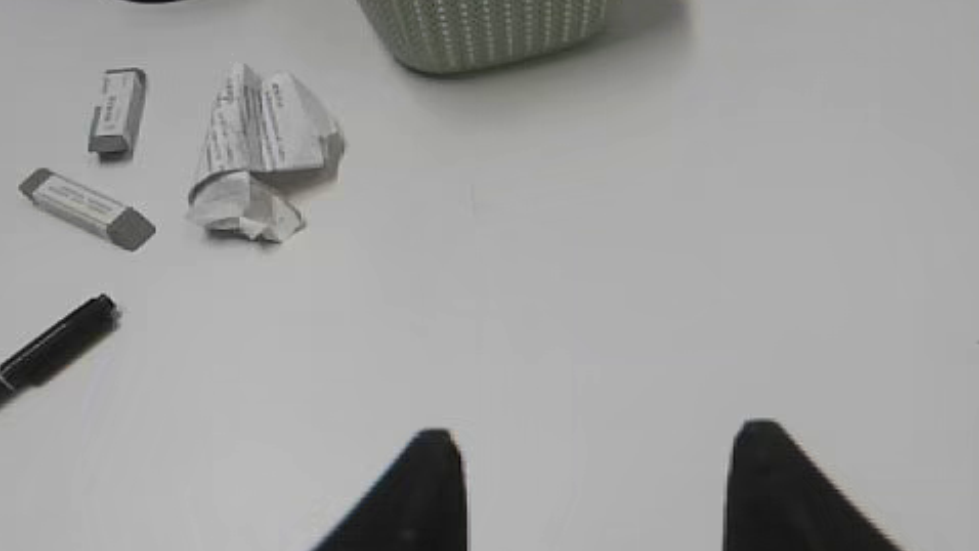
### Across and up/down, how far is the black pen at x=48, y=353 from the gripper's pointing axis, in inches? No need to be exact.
Left: 8in and down: 4in

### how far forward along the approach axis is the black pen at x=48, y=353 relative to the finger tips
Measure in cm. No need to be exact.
26cm

